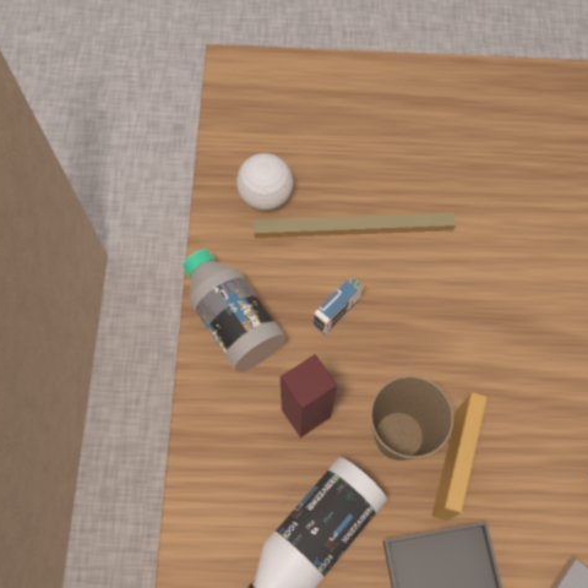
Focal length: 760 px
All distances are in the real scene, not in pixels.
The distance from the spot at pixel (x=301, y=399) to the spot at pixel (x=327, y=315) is 130 millimeters.
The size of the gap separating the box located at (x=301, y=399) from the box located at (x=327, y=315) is 56 millimeters.
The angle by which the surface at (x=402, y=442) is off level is 0°.
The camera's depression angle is 68°.
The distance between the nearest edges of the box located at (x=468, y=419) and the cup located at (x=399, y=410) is 13 millimeters.
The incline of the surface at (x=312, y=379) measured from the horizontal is 0°.
